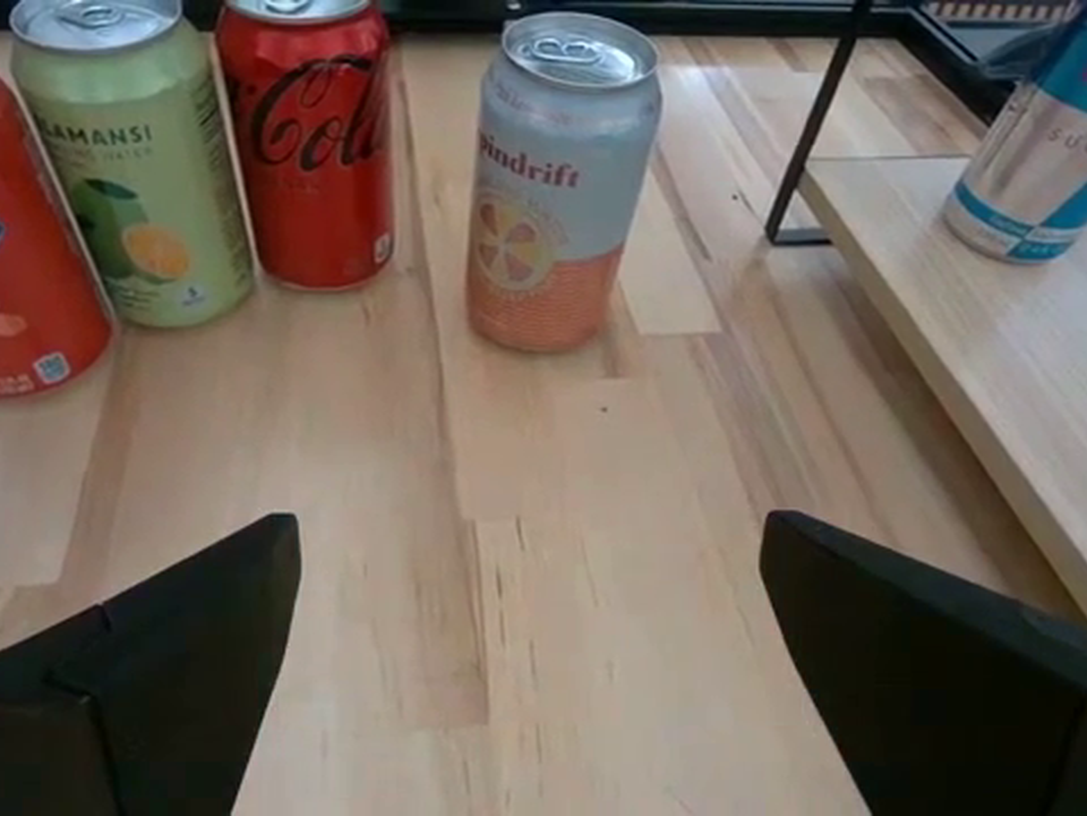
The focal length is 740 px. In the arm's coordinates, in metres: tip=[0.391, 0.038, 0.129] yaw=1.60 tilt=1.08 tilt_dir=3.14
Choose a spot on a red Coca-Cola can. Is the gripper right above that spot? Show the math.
Red Coca-Cola can: at (302, 46)
Where the gripper would land: (477, 795)
Gap right in the picture ~ -0.069 m
Gap up in the picture ~ 0.209 m
Picture right, in the arm's axes = (cos(yaw), sin(yaw)) = (cos(1.60), sin(1.60)) = (-0.029, 1.000)
Picture up, in the arm's axes = (-sin(yaw), cos(yaw)) = (-1.000, -0.029)
Move = gap right * picture right + gap up * picture up = -0.069 * (-0.029, 1.000) + 0.209 * (-1.000, -0.029) = (-0.207, -0.075) m
Target = tip + move = (0.391, 0.038) + (-0.207, -0.075) = (0.184, -0.037) m
Distance to move = sqrt((-0.207)**2 + (-0.075)**2) = 0.220 m
Lined up (within 0.02 m)? 0.220 >= 0.02, so no
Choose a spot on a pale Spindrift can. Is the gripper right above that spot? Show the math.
Pale Spindrift can: at (569, 89)
Where the gripper would land: (477, 795)
Gap right in the picture ~ 0.023 m
Gap up in the picture ~ 0.181 m
Picture right, in the arm's axes = (cos(yaw), sin(yaw)) = (cos(1.60), sin(1.60)) = (-0.029, 1.000)
Picture up, in the arm's axes = (-sin(yaw), cos(yaw)) = (-1.000, -0.029)
Move = gap right * picture right + gap up * picture up = 0.023 * (-0.029, 1.000) + 0.181 * (-1.000, -0.029) = (-0.182, 0.018) m
Target = tip + move = (0.391, 0.038) + (-0.182, 0.018) = (0.209, 0.056) m
Distance to move = sqrt((-0.182)**2 + 0.018**2) = 0.183 m
Lined up (within 0.02 m)? 0.183 >= 0.02, so no
